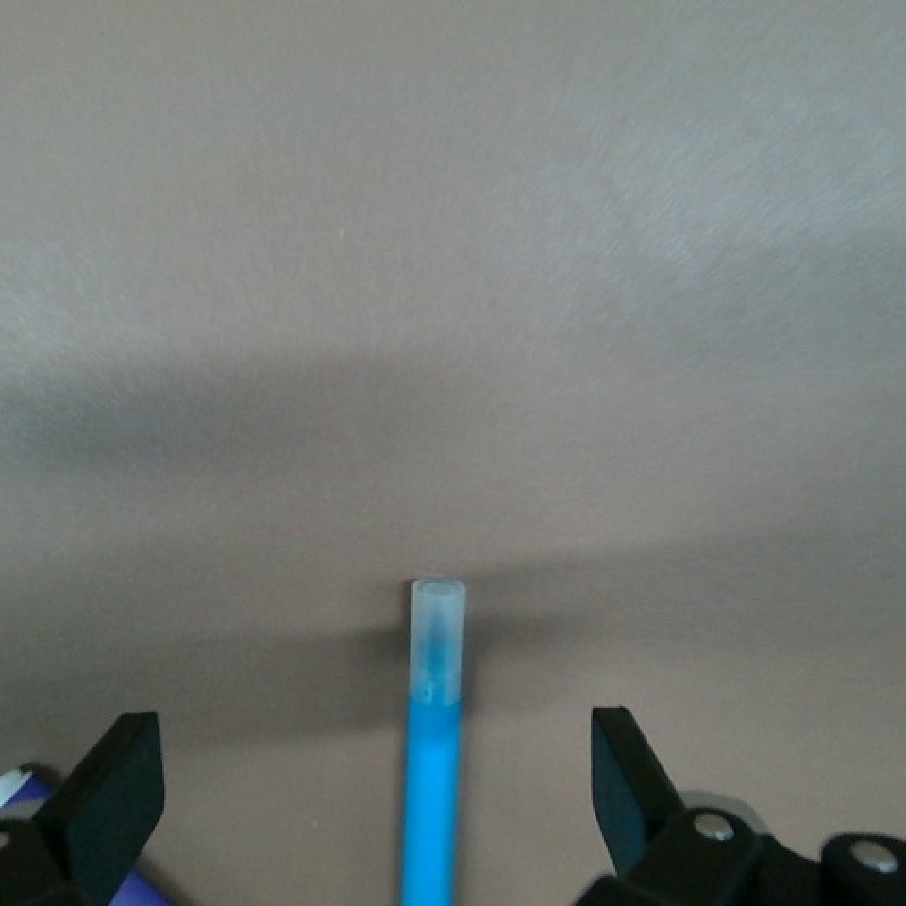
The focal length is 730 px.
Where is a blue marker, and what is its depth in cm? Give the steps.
Location: (440, 603)
Opposite edges: (408, 742), (459, 744)
Size in pixels = √((459 - 408)² + (744 - 742)²) = 51 px
Real size ≈ 1.5 cm
Distance = focal length × real size / size in pixels = 730 × 1.5 / 51 = 21.5 cm
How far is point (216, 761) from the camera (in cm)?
22.7
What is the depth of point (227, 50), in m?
0.188
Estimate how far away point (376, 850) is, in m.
0.232
